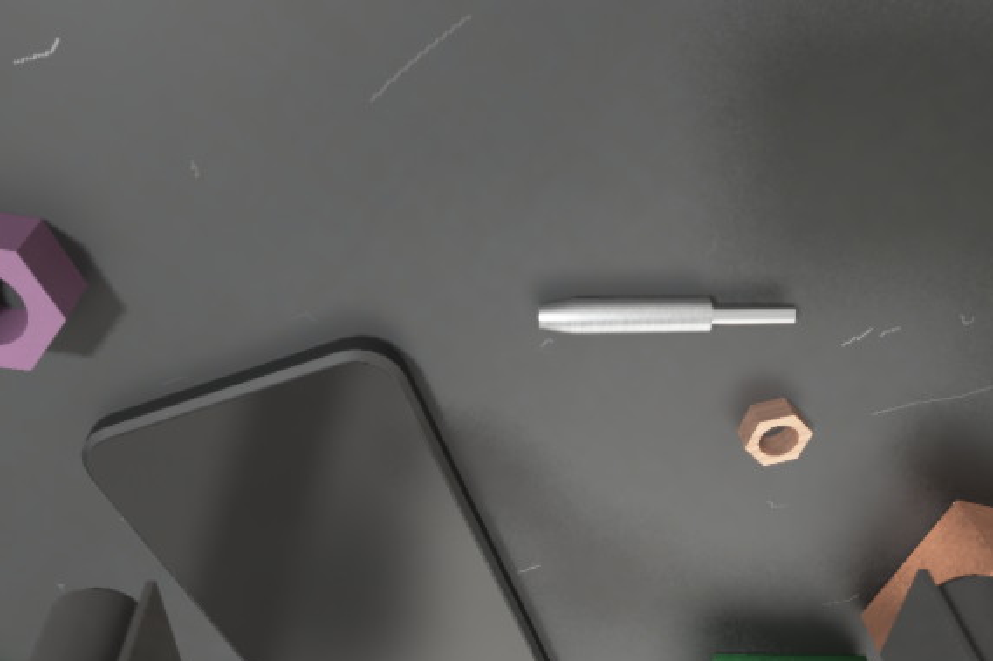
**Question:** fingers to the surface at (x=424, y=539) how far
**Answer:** 9.8 cm

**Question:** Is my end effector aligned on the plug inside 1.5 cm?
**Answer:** nope

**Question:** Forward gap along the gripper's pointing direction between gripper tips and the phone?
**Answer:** 7.3 cm

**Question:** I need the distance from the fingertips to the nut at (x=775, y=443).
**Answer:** 11.0 cm

